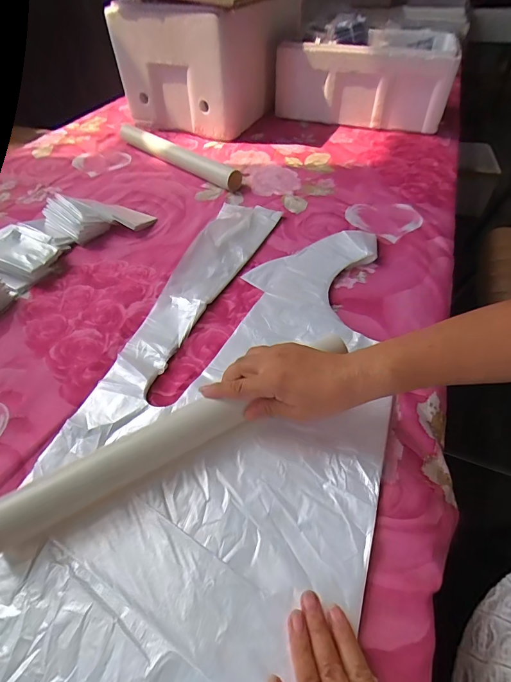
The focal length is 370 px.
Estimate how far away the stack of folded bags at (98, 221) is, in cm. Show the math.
Endpoints: (46, 203), (154, 223)
True span ≈ 18.2 cm
Apparent span = sqrt((154 - 46)^2 + (223 - 203)^2) = 110 px
Depth = focal length * true span / apparent span = 370 * 18.2 / 110 = 61.2 cm
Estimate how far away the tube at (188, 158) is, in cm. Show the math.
Endpoints: (120, 130), (241, 184)
True span ≈ 27.4 cm
Apparent span = sqrt((241 - 120)^2 + (184 - 130)^2) = 133 px
Depth = focal length * true span / apparent span = 370 * 27.4 / 133 = 76.2 cm
